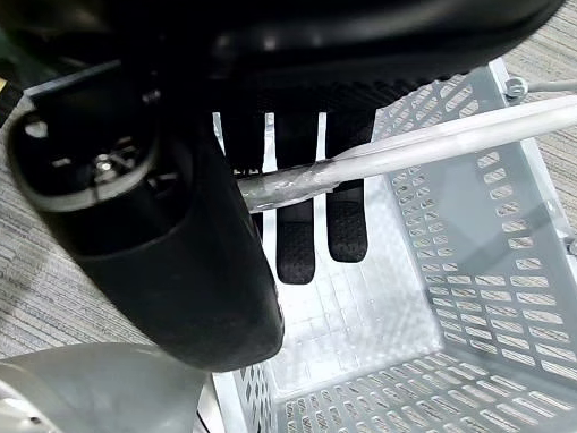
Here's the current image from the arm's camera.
- Give me the depth of the point at column 444, row 87. (in centimetres) Format: JSON
- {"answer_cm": 29.5}
- Tell me whether the point at column 321, row 340 is closer to the camera than the point at column 517, row 282. Format: JSON
- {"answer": false}
- Please compute the straight-line distance between the point at column 444, row 87 and the point at column 405, row 279. (in centimetres) Format: JSON
- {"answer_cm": 23.0}
- Would you say the point at column 446, row 225 lies more than 81cm from where the camera is? Format: JSON
- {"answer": false}
- I need to know: is the point at column 405, row 279 over 30cm from the camera? Format: JSON
- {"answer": true}
- So how far away from us is the point at column 476, row 104 in this picture in centimetres? Format: JSON
- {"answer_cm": 27.3}
- Determine whether the point at column 3, row 380 is positioned at a distance of less than 26cm from the camera. Format: JSON
- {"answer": true}
